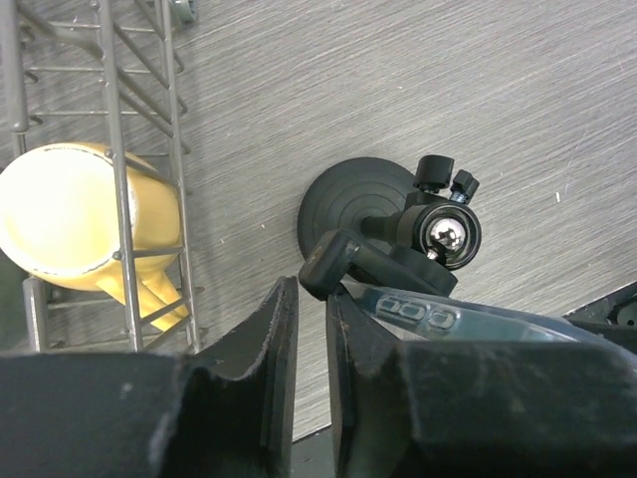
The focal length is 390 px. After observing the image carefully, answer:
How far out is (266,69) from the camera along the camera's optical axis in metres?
0.314

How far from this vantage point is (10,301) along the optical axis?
0.223 meters

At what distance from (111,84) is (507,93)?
11.98 inches

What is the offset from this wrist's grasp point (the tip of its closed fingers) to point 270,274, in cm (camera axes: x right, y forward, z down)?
(-3.6, 16.7, 0.9)

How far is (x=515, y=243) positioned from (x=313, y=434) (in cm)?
23.3

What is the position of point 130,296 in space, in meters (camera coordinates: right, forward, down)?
(-0.072, 0.149, 0.021)

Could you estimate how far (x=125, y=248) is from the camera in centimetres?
14.9

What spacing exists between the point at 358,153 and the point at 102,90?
0.209 metres

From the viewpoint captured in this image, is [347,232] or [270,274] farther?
[270,274]

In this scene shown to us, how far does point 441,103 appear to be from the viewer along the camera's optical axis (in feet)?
1.061

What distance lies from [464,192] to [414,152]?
0.177 m

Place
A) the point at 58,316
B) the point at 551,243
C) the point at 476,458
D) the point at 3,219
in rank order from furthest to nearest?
the point at 551,243 → the point at 58,316 → the point at 3,219 → the point at 476,458

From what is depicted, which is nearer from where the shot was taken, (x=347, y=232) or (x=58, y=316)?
(x=347, y=232)

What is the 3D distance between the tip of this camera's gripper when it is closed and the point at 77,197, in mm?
105

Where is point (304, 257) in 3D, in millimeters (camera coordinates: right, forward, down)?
(-12, 314, 13)

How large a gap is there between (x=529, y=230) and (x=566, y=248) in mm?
38

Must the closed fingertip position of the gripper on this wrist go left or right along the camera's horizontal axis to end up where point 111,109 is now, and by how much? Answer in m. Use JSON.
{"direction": "left", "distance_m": 0.076}

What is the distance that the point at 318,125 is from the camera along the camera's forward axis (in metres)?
0.317

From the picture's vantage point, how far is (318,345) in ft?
1.050

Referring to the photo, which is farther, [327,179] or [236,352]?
[327,179]

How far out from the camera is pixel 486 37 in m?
0.325

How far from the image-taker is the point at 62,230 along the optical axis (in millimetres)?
161

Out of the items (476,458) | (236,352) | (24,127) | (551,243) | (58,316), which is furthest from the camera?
(551,243)

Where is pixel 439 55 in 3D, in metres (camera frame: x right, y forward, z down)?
(0.100, 0.323, -0.154)

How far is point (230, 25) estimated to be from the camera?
0.311m

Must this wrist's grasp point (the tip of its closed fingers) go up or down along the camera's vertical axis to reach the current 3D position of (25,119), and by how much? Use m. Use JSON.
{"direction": "up", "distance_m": 0.053}

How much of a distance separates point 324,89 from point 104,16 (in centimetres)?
19.3
